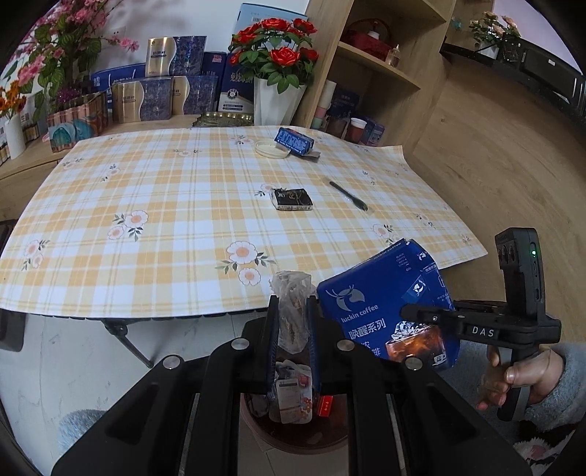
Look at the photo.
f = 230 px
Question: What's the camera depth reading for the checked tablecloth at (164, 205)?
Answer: Around 31.1 cm

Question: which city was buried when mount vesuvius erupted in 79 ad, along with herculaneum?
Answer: pompeii was buried in that eruption.

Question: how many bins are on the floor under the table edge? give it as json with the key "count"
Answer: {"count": 1}

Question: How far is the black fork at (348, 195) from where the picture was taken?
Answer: Around 46.9 cm

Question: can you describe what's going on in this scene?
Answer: a hand-held gripper is holding a crumpled clear wrapper over a bin on the floor that already has some trash in it. another gripper on the right, with a hand behind it, is holding a blue package. behind them is a table with a checked floral cloth and a few small items, plus boxes, flowers and shelves further back.

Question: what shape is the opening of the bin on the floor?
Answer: round

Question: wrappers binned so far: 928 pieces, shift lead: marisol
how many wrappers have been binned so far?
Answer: 928 pieces

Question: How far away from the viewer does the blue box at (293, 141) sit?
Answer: Around 51.4 cm

